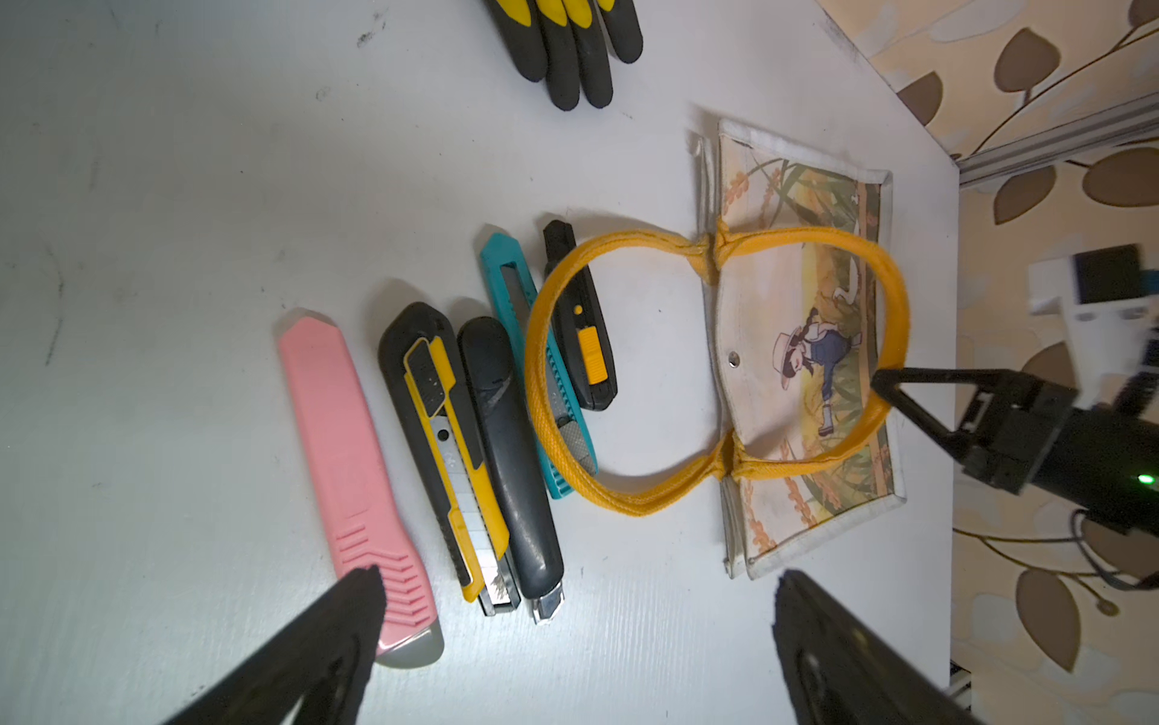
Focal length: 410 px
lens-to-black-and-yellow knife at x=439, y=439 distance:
19.2 cm
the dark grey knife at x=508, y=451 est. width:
2.8 cm
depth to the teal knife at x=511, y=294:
22.4 cm
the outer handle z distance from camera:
21.7 cm
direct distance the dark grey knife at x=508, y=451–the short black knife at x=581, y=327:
7.9 cm
